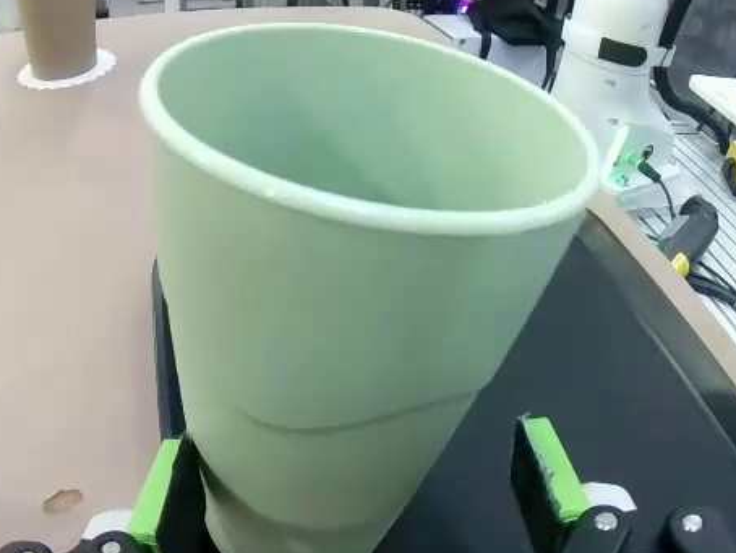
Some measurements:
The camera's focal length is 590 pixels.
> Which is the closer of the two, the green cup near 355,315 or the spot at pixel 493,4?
the green cup near 355,315
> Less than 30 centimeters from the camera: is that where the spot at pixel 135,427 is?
yes
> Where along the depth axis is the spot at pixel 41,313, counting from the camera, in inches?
10.3 inches
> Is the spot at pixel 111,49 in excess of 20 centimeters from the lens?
yes
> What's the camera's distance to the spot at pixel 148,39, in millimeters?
536 millimeters
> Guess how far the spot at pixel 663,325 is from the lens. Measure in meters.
0.294 meters
